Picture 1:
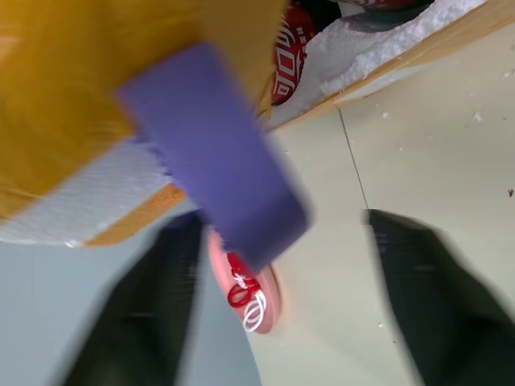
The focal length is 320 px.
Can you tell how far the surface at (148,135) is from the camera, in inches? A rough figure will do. 3 in
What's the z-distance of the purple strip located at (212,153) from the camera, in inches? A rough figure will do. 3 in
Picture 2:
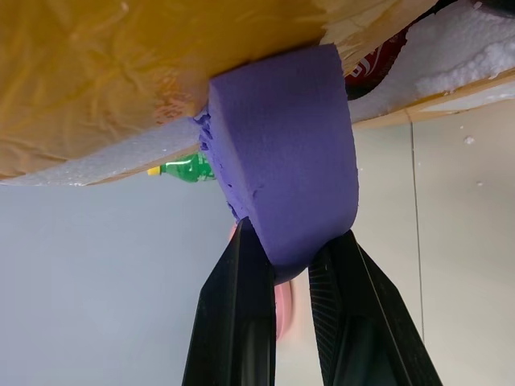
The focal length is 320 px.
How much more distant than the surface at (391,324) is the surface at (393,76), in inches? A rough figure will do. 3 in
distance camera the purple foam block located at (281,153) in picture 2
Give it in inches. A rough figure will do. 2 in
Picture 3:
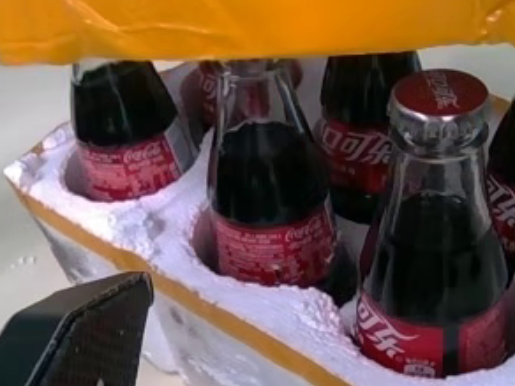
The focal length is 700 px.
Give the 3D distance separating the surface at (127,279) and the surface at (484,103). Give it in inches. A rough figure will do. 5 in
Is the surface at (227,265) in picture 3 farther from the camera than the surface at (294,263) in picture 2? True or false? true
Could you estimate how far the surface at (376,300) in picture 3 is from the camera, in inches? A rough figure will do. 8 in
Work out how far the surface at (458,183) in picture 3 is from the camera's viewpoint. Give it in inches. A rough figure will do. 8 in
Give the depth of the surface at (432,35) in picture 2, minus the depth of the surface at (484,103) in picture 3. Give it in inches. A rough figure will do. -3 in
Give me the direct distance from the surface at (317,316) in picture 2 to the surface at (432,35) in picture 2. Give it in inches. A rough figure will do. 4 in
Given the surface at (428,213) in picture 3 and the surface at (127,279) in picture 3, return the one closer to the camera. the surface at (127,279) in picture 3
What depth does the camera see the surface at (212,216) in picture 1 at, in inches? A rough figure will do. 3 in
